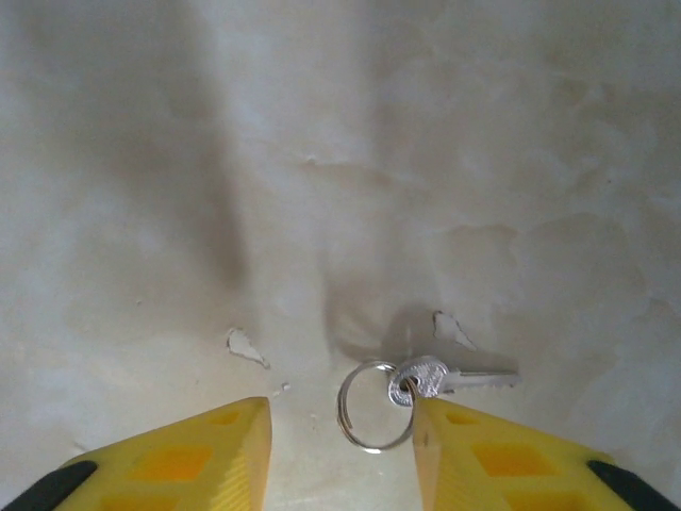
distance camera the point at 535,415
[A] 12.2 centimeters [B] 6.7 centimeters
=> [A]
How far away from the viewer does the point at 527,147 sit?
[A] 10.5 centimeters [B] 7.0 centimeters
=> [A]
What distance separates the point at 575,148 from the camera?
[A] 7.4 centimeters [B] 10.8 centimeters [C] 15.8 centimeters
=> [B]
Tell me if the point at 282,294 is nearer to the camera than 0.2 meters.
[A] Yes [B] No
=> [A]
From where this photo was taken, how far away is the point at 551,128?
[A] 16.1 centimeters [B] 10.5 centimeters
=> [B]
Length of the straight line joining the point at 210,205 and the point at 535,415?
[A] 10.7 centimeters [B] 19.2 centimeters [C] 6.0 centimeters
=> [A]
